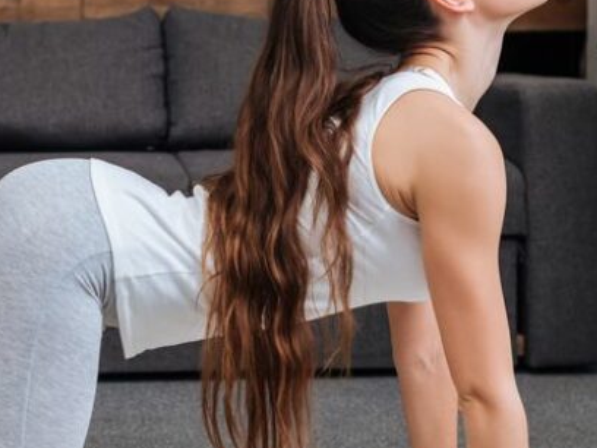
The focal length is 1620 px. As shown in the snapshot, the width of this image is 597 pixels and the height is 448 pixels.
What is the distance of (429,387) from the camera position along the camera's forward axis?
6.51 feet

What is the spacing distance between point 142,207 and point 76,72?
1934mm

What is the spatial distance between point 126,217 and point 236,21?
210 centimetres

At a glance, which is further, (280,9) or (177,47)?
(177,47)

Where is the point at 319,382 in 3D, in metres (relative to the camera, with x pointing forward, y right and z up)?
(3.21, 0.04, -0.31)

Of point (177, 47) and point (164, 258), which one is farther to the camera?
point (177, 47)

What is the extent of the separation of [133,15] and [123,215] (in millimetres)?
2113

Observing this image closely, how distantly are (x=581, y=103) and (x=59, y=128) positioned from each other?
1123 mm

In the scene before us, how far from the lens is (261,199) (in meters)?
1.67

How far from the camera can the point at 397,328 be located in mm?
2014

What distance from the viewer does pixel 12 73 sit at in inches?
140

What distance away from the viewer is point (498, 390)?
1.62m

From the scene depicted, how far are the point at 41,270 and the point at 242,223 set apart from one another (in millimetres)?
213

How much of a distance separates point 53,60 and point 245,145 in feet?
6.51

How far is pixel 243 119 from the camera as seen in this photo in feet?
5.68

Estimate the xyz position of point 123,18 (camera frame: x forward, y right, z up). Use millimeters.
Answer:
(3727, -405, 477)

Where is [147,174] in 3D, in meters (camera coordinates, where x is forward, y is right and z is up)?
(3.17, -0.30, 0.10)

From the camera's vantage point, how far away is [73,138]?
3556 mm

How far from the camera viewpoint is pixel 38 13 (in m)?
3.92

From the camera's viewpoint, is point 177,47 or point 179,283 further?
point 177,47

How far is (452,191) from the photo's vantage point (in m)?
1.61
